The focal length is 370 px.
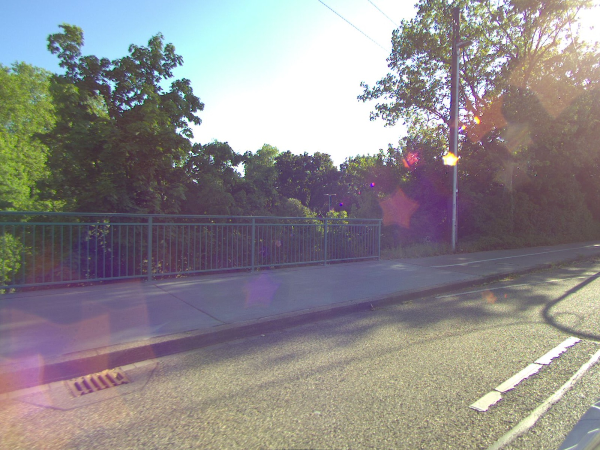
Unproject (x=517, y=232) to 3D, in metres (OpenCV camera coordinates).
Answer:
(12.23, 0.42, 20.79)

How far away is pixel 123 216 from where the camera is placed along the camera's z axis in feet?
26.1

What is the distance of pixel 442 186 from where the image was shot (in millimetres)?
18558

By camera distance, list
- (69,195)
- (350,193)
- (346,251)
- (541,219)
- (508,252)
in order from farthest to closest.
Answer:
(350,193) → (541,219) → (508,252) → (346,251) → (69,195)

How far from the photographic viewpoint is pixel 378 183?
19.9m

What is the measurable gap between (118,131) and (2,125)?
50.3 m

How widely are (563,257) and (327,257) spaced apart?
31.5 feet

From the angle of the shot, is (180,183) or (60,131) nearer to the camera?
(60,131)

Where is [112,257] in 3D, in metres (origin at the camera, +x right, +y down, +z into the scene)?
(-4.29, 0.71, 8.58)

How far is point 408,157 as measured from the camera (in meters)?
18.8

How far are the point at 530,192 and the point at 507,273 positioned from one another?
735 inches

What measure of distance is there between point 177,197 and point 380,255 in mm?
6565

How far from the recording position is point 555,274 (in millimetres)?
10801

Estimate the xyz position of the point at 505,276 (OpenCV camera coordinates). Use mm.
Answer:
(5777, 1409, 10417)

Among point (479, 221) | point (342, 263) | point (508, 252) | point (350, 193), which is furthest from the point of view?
point (350, 193)

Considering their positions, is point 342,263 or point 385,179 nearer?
point 342,263

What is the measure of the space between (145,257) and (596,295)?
10.1 metres

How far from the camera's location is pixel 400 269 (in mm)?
10103

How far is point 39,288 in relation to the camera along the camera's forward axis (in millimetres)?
6981

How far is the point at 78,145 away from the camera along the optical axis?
776 cm

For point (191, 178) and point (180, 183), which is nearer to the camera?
point (180, 183)

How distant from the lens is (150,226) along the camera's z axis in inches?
295

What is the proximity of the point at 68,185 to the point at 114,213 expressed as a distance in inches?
59.9
